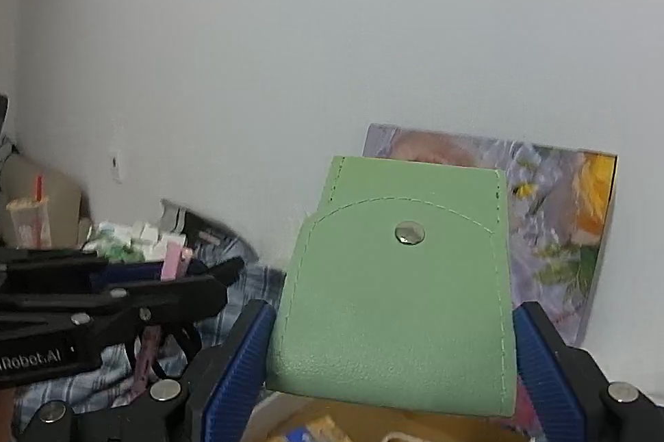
To grasp the green pouch, what opening width is needed, in inches? Round it. Digits only. -> 3
